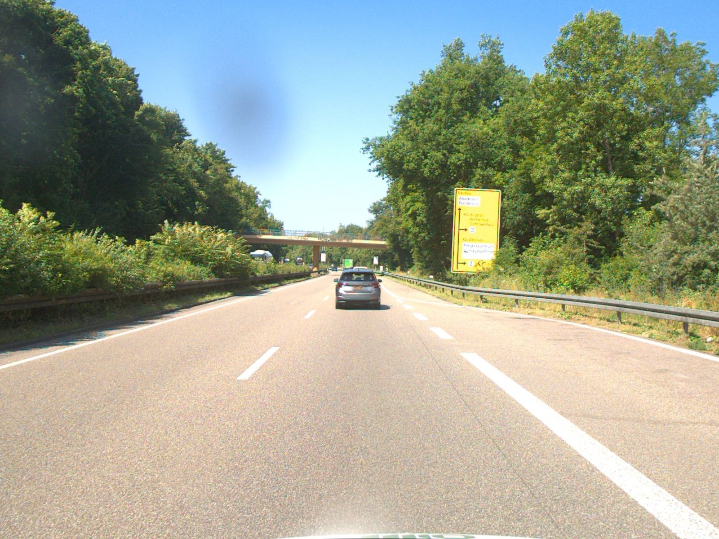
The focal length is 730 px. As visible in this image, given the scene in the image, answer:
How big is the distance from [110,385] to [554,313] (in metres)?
17.9

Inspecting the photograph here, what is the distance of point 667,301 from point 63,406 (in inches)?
611

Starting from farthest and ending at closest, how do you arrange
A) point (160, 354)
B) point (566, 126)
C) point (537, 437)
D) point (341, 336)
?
point (566, 126) → point (341, 336) → point (160, 354) → point (537, 437)

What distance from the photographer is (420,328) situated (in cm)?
1855

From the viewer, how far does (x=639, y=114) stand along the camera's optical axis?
139 feet

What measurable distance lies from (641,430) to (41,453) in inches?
213

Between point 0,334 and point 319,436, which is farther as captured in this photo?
point 0,334

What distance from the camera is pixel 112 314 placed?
63.4ft

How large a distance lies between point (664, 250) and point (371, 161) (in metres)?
34.3

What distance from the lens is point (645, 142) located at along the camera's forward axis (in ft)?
120

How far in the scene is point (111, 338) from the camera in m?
15.0

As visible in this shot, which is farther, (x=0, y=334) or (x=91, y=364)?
(x=0, y=334)

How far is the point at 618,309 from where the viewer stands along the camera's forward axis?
66.5 ft

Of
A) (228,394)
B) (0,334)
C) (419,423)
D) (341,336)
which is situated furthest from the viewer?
(341,336)

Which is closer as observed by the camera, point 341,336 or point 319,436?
point 319,436

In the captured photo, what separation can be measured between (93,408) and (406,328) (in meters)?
11.6

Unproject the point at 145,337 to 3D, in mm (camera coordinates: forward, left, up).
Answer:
(15331, 4479, -1365)

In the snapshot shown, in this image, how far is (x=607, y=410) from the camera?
8.04 m

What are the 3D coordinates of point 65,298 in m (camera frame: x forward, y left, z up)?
(17.01, 6.82, -0.63)

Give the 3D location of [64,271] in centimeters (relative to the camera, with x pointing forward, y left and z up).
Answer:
(1639, 658, -5)

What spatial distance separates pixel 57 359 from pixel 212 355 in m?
2.44

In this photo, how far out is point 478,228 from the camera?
4718 cm

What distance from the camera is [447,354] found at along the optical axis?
1301cm
